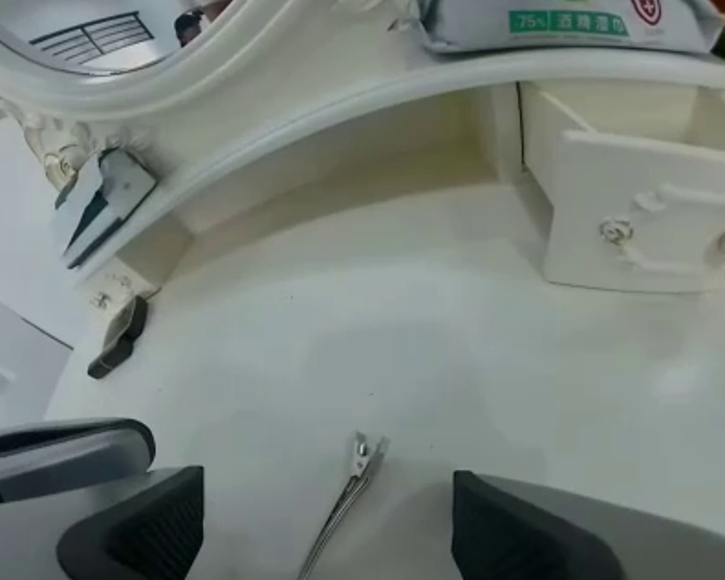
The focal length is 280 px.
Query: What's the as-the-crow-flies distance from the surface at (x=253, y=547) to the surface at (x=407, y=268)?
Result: approx. 17.7 centimeters
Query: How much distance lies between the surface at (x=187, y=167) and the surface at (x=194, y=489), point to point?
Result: approx. 33.4 centimeters
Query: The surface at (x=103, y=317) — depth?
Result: approx. 29.5 centimeters
